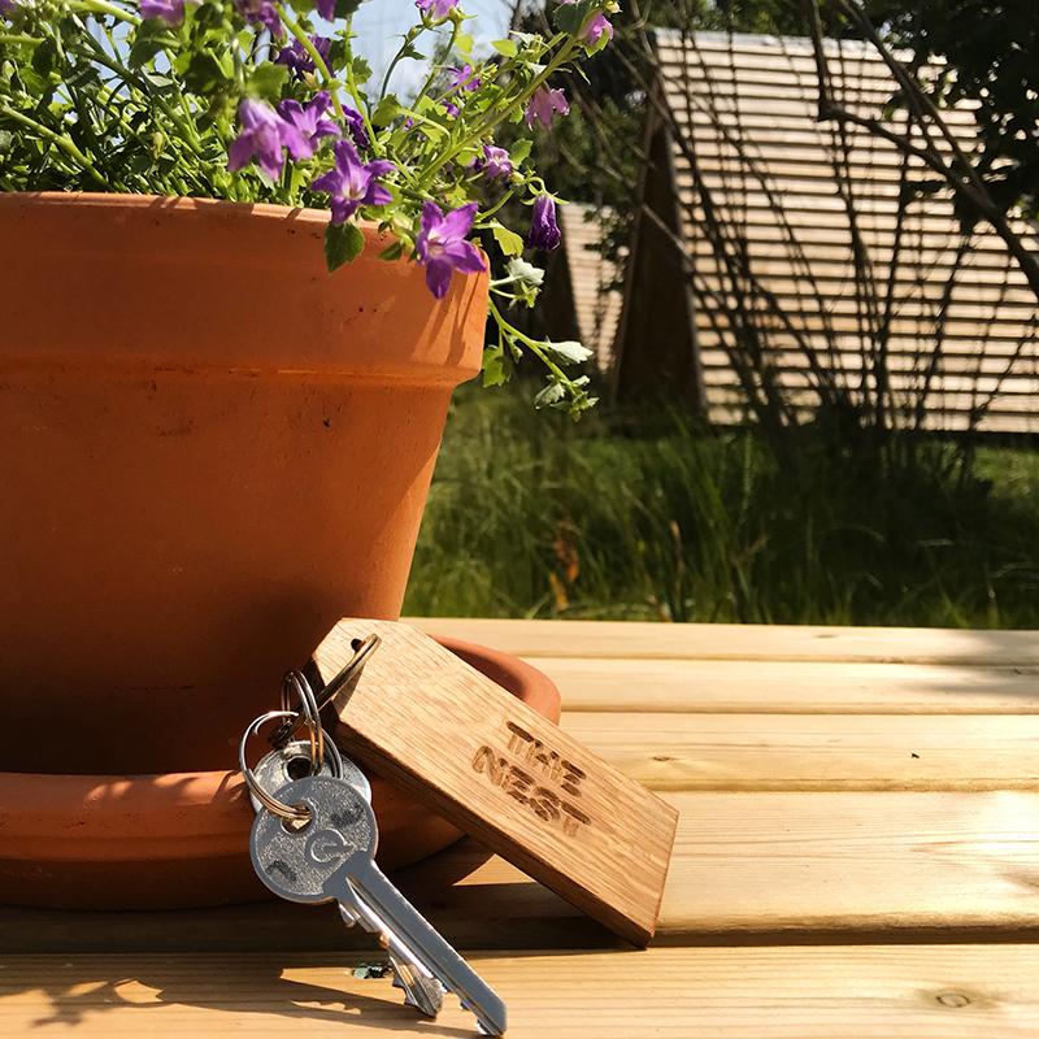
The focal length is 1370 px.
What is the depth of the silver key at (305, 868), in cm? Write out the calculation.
Opposite edges: (308, 740), (429, 1016)
Actual span ≈ 5.8 cm
Span in the image = √((429 - 308)² + (1016 - 740)²) = 301 px
Depth = focal length × actual span / span in the image = 1370 × 5.8 / 301 = 26.4 cm
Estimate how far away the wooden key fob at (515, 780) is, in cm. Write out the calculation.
Opposite edges: (317, 647), (665, 882)
Actual span ≈ 8.6 cm
Span in the image = √((665 - 317)² + (882 - 647)²) = 420 px
Depth = focal length × actual span / span in the image = 1370 × 8.6 / 420 = 28.1 cm
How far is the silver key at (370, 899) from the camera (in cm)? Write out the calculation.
Opposite edges: (315, 776), (488, 1034)
Actual span ≈ 5.7 cm
Span in the image = √((488 - 315)² + (1034 - 776)²) = 311 px
Depth = focal length × actual span / span in the image = 1370 × 5.7 / 311 = 25.1 cm
